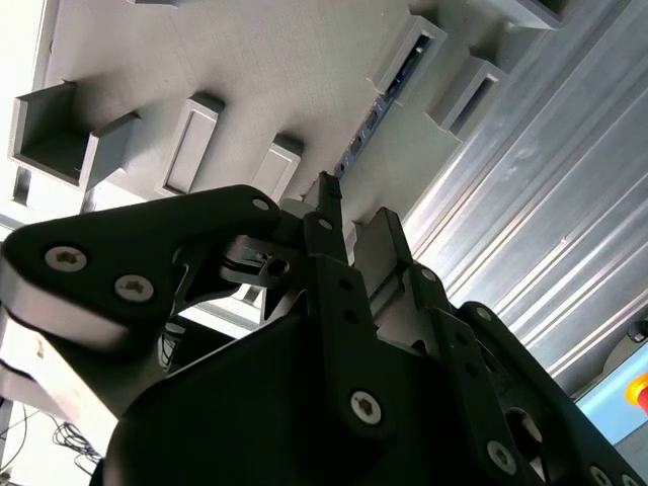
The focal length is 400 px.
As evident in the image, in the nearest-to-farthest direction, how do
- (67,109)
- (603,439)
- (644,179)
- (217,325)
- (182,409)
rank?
(182,409), (603,439), (67,109), (644,179), (217,325)

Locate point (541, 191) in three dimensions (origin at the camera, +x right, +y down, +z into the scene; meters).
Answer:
(0.130, -0.029, 0.237)

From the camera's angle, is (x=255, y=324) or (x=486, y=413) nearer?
(x=486, y=413)

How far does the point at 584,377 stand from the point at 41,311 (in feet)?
1.196

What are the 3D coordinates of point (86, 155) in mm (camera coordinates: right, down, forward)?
(-112, -40, 188)

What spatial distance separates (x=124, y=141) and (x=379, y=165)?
5.50 inches

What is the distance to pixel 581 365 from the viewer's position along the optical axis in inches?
12.04

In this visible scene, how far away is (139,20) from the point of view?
0.191m

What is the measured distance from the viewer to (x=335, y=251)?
0.363 feet

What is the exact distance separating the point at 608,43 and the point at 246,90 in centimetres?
18.1

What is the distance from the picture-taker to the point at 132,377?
0.068 meters

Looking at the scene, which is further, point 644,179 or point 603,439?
point 644,179

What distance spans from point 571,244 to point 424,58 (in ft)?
0.531

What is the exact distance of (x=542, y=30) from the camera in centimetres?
19.2

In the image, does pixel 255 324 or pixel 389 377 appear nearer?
pixel 389 377

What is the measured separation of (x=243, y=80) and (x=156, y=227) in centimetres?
14.1

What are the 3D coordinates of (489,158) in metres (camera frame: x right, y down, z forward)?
(0.095, -0.046, 0.227)

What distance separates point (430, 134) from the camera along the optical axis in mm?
216

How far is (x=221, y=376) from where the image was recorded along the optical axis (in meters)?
0.067

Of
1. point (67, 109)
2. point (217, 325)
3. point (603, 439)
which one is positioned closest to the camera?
point (603, 439)

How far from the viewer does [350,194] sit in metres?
0.236

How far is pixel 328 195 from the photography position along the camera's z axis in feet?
0.460

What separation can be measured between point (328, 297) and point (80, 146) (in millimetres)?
197
